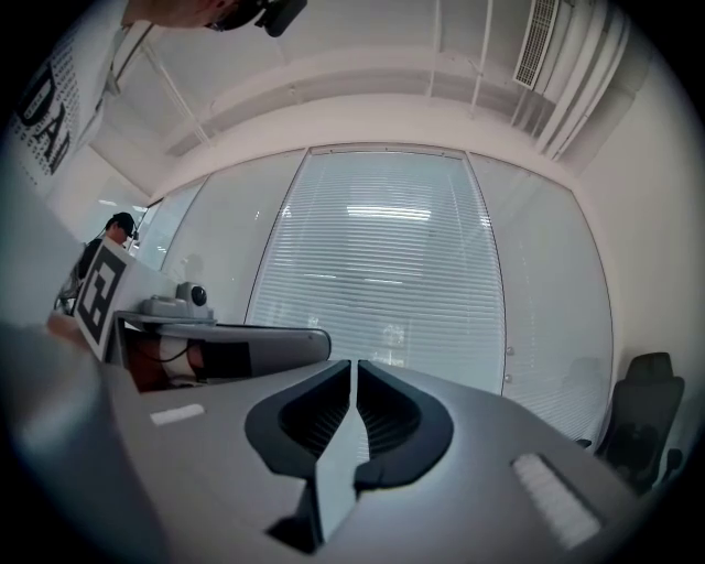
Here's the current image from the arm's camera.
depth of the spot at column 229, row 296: 0.717 meters
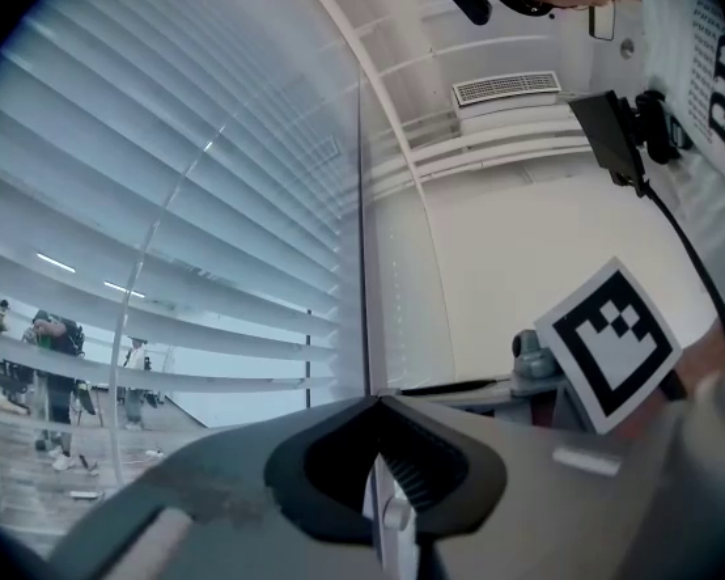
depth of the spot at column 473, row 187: 1.763 meters
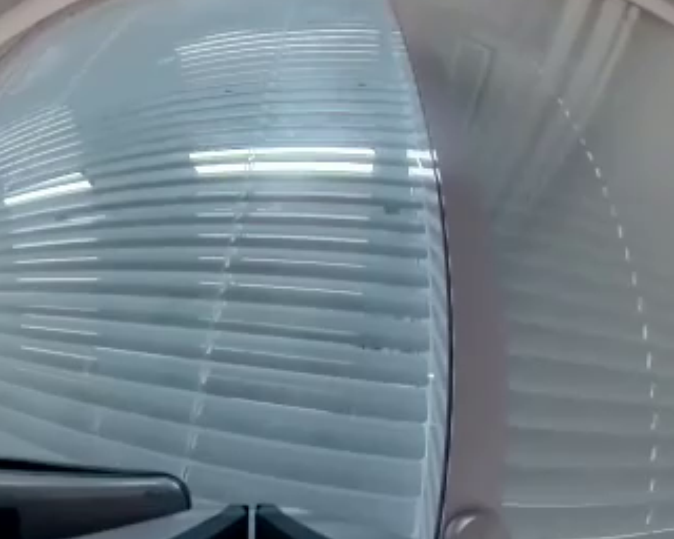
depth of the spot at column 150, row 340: 0.213 meters
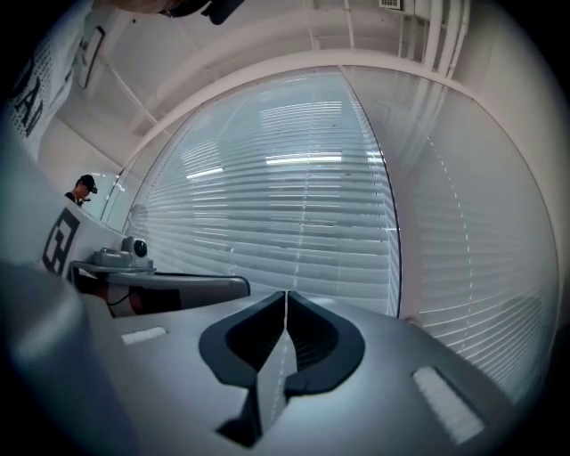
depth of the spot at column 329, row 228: 0.234 meters
